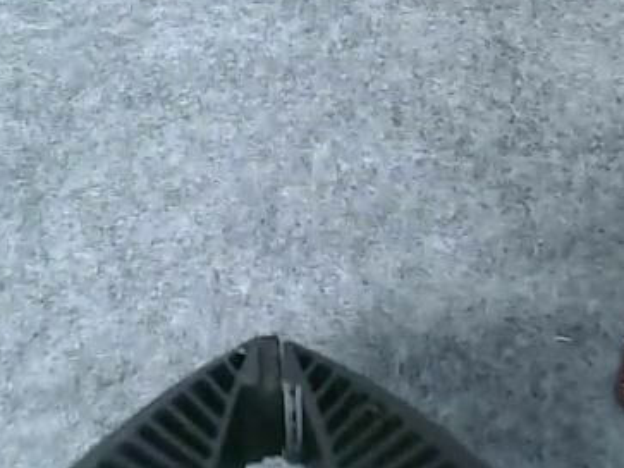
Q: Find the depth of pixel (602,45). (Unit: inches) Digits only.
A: 8.4
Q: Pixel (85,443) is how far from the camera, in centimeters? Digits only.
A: 17.6
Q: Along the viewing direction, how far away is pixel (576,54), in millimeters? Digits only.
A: 212
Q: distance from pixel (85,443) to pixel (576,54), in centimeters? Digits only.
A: 16.1
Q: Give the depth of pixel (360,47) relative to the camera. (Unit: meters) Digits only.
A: 0.219
